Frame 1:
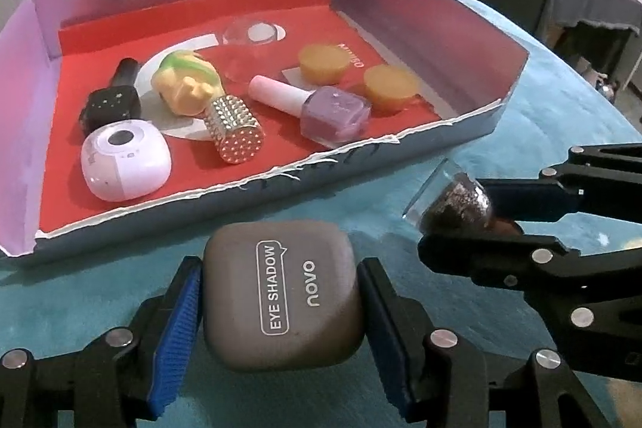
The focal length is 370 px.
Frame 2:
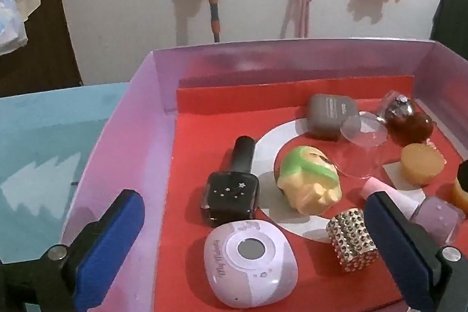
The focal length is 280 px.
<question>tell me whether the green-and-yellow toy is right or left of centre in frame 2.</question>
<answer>Right</answer>
